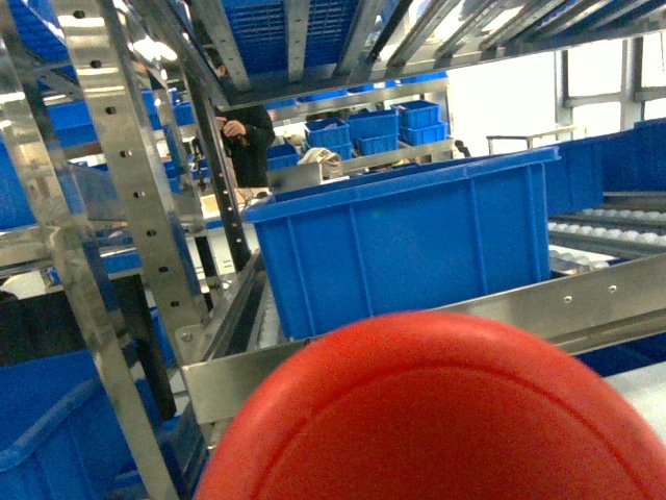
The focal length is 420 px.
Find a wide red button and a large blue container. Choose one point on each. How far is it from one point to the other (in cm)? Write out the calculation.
Wide red button: pixel (437, 417), depth ≈ 13.0 cm
Large blue container: pixel (406, 239), depth ≈ 47.3 cm
Offset across the image ≈ 8.2 cm
Depth offset = 47.3 - 13.0 = 34.3 cm
Total distance = √(offset across the image² + depth offset²) = √(8.2² + 34.3²) = 35.3 cm
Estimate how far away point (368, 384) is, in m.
0.135
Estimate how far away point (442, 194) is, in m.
0.469
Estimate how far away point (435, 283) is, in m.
0.492
